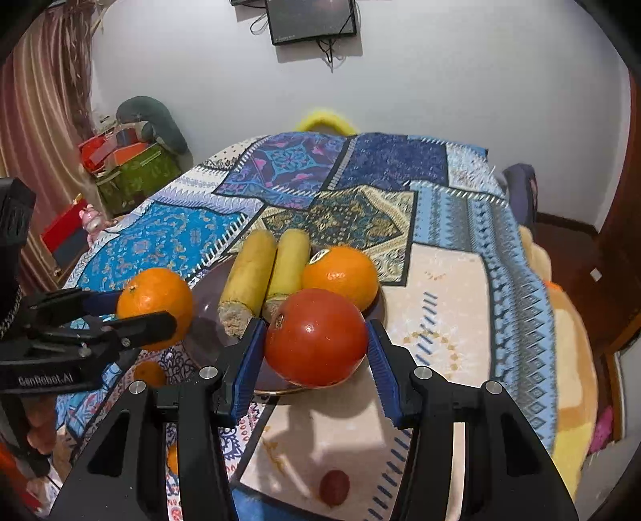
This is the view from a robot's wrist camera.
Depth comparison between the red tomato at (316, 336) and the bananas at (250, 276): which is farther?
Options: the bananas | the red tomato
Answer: the bananas
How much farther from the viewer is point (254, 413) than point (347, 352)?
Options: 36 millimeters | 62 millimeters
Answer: 62 millimeters
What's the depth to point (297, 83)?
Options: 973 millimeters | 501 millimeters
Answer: 973 millimeters
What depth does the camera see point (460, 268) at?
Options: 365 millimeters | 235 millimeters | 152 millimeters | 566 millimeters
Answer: 235 millimeters
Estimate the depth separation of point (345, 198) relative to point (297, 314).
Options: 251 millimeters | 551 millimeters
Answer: 251 millimeters
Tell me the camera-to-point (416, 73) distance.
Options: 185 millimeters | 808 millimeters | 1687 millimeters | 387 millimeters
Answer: 808 millimeters
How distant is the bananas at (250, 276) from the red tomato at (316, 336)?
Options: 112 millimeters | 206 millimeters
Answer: 112 millimeters
